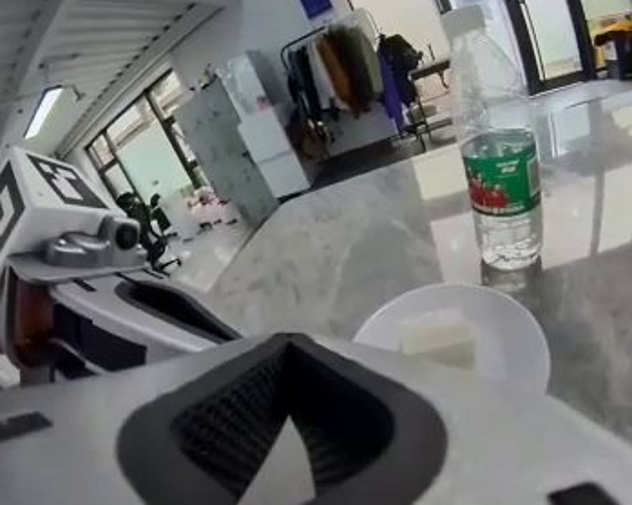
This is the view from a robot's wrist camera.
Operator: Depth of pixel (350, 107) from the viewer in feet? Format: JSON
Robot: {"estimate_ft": 8.2}
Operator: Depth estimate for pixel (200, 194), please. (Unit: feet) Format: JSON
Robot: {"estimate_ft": 12.6}
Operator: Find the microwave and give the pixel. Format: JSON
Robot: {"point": null}
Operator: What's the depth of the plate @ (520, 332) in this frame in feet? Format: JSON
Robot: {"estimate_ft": 0.6}
